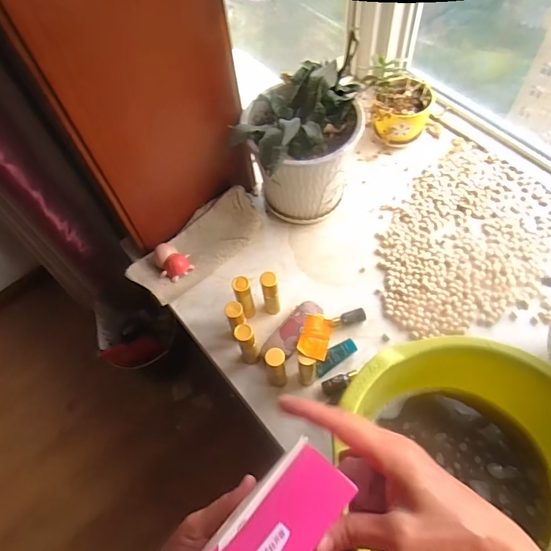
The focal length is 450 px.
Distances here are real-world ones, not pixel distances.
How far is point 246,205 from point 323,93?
297mm

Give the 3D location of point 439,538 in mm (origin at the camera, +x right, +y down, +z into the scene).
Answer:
(105, 168, 285)

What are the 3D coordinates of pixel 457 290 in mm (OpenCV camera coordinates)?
(372, 30, 912)

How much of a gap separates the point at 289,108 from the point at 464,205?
0.464m

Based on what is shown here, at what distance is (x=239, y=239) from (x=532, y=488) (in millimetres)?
714

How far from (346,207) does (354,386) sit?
1.677 ft

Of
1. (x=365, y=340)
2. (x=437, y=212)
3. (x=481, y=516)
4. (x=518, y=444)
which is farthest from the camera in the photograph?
(x=437, y=212)

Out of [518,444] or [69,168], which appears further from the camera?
[69,168]

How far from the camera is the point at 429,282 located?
0.925 m

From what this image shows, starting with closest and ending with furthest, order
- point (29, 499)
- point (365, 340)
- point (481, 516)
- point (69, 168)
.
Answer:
point (481, 516)
point (365, 340)
point (69, 168)
point (29, 499)

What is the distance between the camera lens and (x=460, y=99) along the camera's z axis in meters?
1.310

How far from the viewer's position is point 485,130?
1.151 meters

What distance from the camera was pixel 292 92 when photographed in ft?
2.784

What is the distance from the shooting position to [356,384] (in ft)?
2.148

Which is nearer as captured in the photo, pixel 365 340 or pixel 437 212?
pixel 365 340

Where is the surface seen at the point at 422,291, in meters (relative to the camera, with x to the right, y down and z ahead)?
(0.303, 0.034, 0.917)

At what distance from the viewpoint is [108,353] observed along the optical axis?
1.192 metres

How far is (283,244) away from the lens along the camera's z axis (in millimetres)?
1021

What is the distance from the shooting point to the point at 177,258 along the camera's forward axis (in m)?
0.947

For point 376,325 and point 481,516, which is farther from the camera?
point 376,325

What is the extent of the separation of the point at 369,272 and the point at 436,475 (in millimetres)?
665

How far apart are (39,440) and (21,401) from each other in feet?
0.512

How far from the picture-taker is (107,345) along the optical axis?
1204 mm
